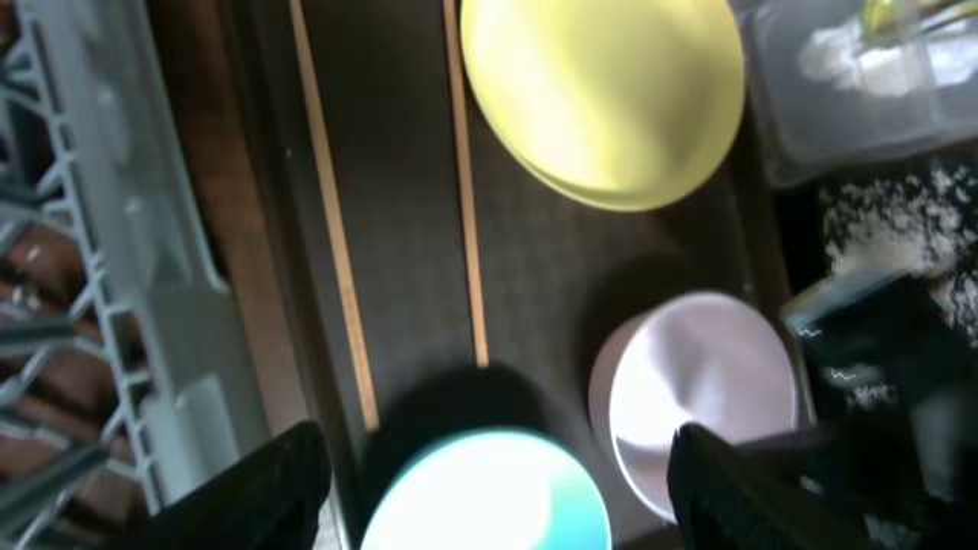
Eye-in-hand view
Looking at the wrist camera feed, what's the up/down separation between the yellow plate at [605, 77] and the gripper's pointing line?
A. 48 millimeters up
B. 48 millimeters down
A
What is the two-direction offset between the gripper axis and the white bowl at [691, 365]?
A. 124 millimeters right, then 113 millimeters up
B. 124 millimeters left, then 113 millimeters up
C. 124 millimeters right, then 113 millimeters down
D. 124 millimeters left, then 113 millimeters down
C
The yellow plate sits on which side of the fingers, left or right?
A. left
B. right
B
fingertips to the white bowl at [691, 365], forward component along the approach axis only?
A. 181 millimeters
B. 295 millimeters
A
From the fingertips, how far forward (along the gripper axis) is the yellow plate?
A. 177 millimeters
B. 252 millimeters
B
